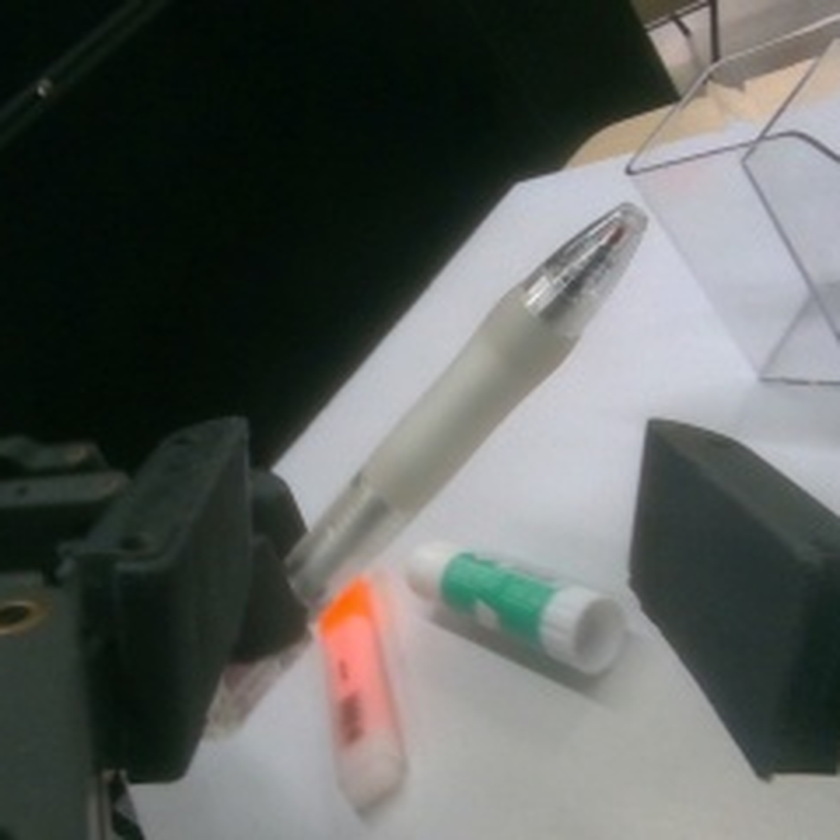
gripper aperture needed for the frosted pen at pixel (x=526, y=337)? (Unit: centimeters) 1.0 centimeters
